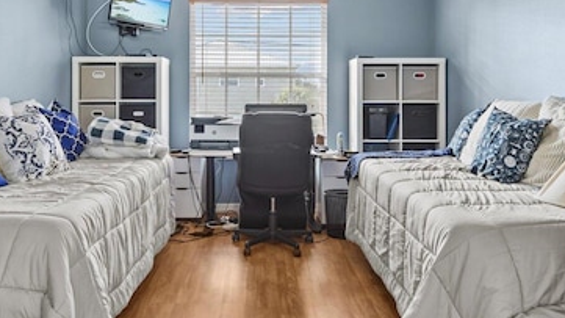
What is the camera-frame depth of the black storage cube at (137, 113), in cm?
510.5
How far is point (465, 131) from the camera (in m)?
4.000
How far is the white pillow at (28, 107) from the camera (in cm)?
373.0
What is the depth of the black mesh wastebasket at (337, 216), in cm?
459.0
